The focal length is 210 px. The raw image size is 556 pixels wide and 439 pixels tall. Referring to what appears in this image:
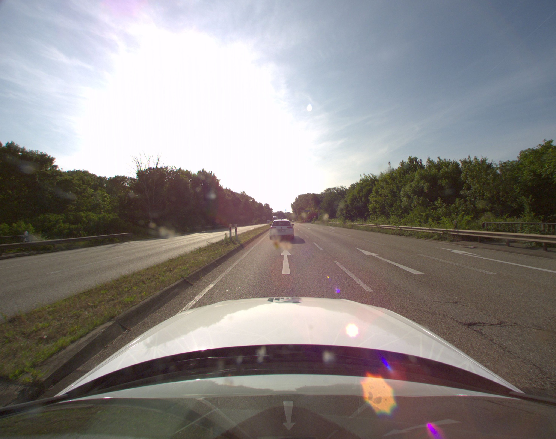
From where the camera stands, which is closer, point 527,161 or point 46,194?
point 527,161

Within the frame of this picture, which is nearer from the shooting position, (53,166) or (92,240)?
(92,240)

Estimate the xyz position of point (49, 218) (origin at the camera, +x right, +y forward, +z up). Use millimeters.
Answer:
(-20115, 18013, -48)

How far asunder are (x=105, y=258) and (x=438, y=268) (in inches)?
508

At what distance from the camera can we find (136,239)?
70.0ft

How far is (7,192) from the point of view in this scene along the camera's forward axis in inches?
730

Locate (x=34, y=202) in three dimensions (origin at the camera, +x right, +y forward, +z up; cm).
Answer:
(-2307, 1939, 146)

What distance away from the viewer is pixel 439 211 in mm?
15567

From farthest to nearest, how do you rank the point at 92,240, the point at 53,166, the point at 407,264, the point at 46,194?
1. the point at 53,166
2. the point at 46,194
3. the point at 92,240
4. the point at 407,264

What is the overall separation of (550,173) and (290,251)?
1490 centimetres

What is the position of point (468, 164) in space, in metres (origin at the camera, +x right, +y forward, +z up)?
(14.13, 15.76, 4.03)

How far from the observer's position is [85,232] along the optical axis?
1969 centimetres

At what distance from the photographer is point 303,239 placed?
49.5ft

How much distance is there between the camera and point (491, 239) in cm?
1105

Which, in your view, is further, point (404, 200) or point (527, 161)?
point (404, 200)

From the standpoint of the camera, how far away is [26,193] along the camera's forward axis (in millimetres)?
19951

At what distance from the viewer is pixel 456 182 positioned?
18.9 m

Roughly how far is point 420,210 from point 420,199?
176 cm

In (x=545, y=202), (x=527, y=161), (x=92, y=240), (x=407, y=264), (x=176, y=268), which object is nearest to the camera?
(x=176, y=268)

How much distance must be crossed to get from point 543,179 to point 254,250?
662 inches

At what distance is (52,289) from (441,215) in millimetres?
20309

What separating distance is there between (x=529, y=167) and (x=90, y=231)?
34.2 m

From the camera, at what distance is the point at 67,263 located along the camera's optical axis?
853 cm
